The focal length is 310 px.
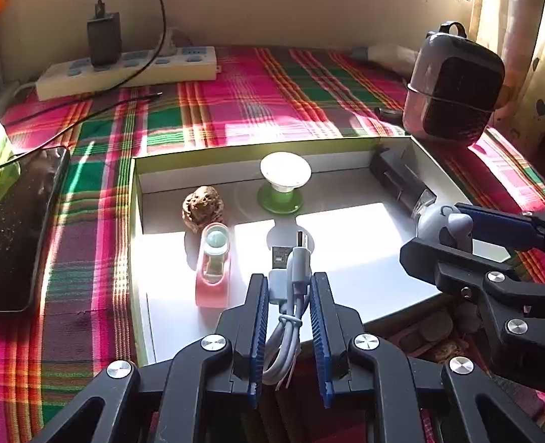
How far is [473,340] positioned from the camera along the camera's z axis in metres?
0.171

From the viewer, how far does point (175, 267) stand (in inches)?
7.29

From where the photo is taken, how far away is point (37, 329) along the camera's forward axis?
0.142 meters

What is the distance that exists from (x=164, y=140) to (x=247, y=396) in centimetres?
25.1

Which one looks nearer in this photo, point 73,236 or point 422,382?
point 422,382

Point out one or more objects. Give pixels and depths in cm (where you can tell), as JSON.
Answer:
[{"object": "shallow white box", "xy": [146, 313]}, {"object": "wrinkled walnut", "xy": [202, 208], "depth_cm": 18.6}, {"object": "coiled white USB cable", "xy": [288, 293]}]

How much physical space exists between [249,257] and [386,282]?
0.092m

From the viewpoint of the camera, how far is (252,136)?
287 millimetres

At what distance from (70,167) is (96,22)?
8.07 inches

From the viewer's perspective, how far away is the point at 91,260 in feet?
0.597

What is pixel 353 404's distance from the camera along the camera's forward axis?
0.068 meters

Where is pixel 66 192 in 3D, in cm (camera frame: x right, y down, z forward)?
(-16.9, -2.1, 21.3)

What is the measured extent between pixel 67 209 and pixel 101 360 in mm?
124

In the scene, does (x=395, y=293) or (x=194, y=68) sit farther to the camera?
(x=194, y=68)

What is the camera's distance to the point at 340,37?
1.635 feet

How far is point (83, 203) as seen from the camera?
209 mm

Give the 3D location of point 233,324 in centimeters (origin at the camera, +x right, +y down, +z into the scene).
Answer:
(-1.2, 3.2, 9.2)

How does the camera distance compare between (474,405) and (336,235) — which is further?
(336,235)
